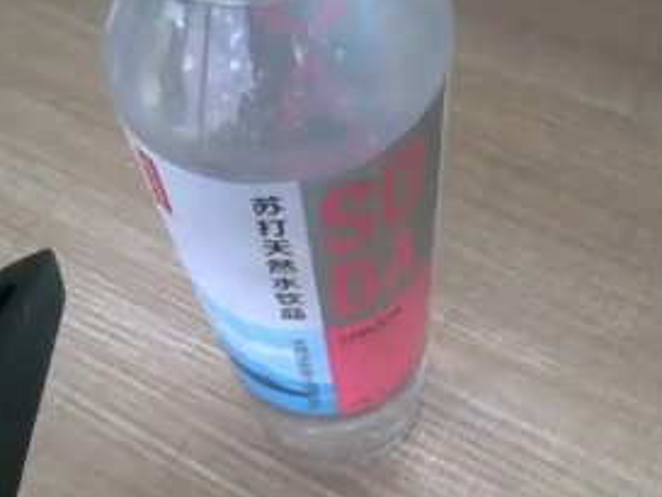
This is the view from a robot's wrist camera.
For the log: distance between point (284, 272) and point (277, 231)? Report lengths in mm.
about 14 mm
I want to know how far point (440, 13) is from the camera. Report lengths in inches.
about 4.8 in
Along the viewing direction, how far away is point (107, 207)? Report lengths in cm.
about 31.3 cm
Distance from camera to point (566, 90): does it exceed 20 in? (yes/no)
no
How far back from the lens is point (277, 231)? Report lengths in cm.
about 13.1 cm
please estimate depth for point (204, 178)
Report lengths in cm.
about 12.2 cm
